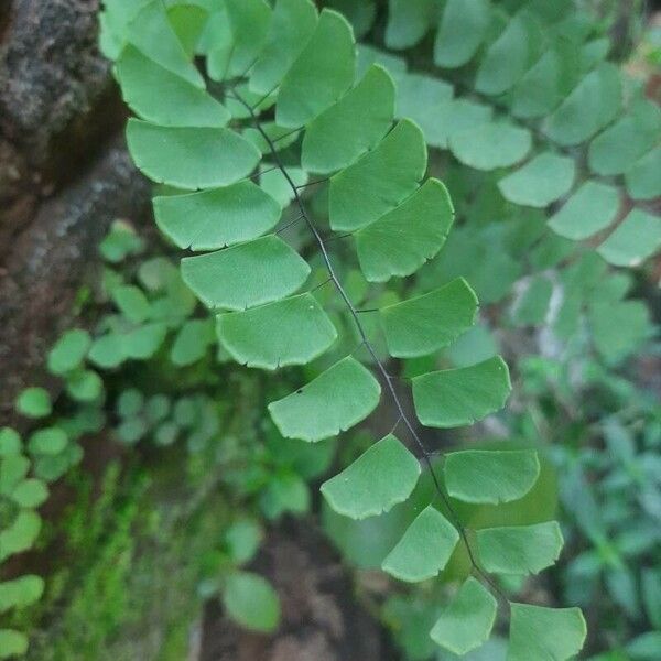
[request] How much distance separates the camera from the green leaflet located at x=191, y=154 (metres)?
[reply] 0.171
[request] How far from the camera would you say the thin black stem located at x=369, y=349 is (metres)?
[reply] 0.176
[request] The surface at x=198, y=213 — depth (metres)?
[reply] 0.169
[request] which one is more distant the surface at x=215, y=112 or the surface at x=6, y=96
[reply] surface at x=6, y=96
